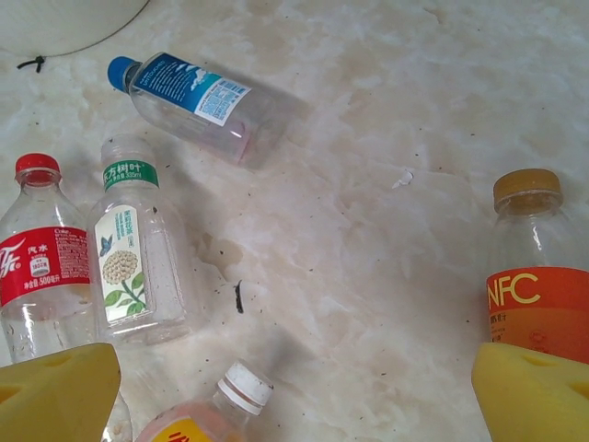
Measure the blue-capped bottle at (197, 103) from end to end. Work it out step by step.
Actual size ≈ 16.2 cm
Endpoints: (110, 62), (271, 138)
Size in pixels = √((271 - 110)² + (138 - 62)²) = 178 px
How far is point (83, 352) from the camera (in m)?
0.083
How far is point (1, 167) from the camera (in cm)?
34.6
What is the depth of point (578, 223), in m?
0.265
